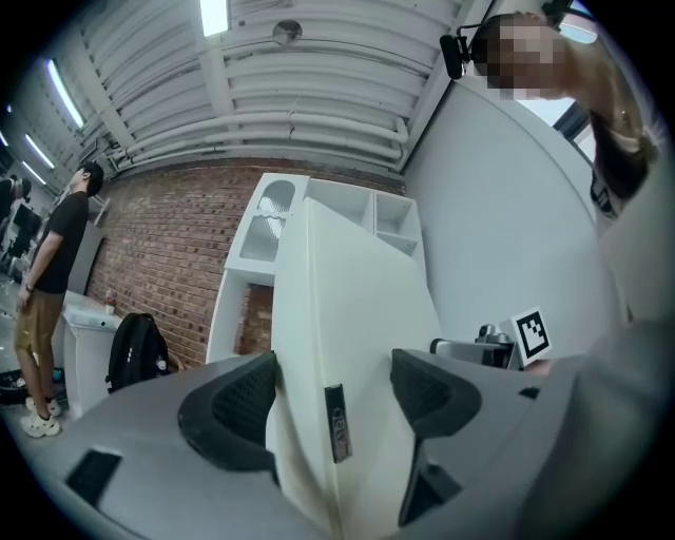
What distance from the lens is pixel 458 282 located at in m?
0.787

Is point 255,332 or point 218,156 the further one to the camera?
point 218,156

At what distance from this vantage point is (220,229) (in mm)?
1072

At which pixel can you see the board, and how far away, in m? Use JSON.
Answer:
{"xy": [348, 347], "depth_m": 0.080}

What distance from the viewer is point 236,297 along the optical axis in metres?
0.797

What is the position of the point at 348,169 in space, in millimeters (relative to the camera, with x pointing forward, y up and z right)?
(1453, 1026, 117)

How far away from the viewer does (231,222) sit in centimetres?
110.4

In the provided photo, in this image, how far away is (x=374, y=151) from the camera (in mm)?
1213

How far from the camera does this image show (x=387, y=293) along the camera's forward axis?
0.369 ft

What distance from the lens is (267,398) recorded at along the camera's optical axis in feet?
0.232

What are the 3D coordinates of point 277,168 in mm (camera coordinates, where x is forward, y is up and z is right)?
(1350, 1001, -576)

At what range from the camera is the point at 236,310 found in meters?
0.808

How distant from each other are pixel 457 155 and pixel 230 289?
64.60 inches

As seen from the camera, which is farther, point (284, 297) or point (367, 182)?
point (367, 182)

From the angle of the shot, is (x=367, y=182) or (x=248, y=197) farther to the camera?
(x=367, y=182)

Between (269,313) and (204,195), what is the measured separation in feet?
4.246

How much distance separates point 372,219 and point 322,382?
0.902 metres

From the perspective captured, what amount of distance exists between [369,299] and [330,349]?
0.043 metres
